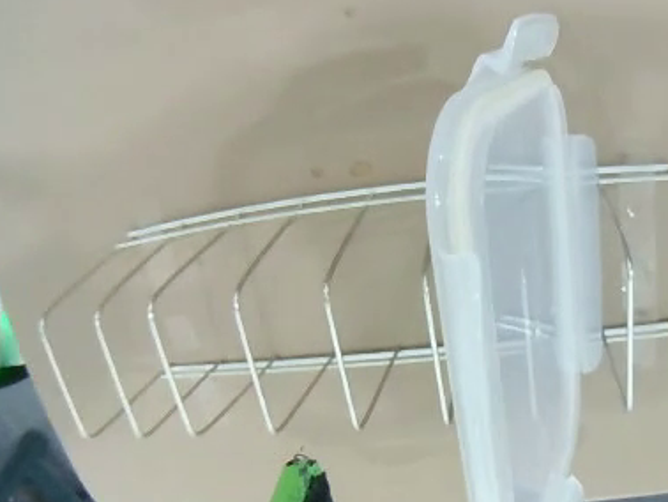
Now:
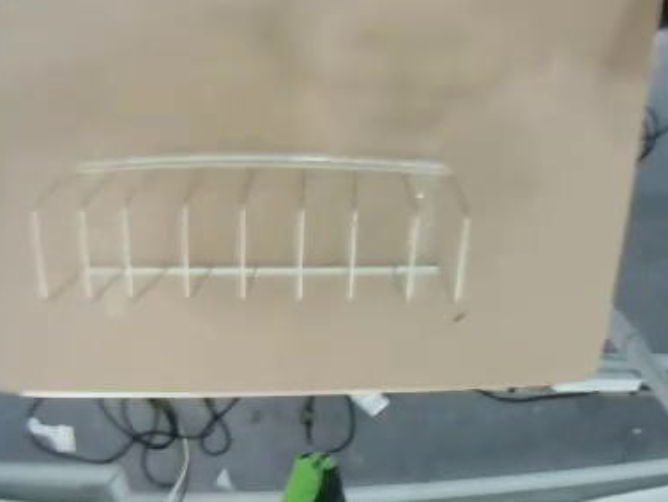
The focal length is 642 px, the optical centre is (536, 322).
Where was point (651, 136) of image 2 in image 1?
out of view
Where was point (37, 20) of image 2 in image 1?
[42, 58]
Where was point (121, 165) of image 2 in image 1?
[180, 229]
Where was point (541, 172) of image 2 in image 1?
out of view
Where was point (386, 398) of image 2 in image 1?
hidden
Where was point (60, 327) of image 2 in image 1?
[156, 441]
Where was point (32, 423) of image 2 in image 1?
hidden
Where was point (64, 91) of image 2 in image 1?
[91, 141]
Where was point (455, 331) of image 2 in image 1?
out of view
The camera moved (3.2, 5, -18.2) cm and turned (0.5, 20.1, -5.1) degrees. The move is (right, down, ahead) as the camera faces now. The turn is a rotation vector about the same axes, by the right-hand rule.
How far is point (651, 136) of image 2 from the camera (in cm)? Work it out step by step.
Same point in image 1: out of view, so can't triangulate
Depth by eye ≈ 148.3 cm
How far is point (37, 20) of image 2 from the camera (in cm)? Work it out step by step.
Same point in image 1: (42, 58)
Lens distortion: too large to triangulate
Depth by eye ≈ 33.9 cm
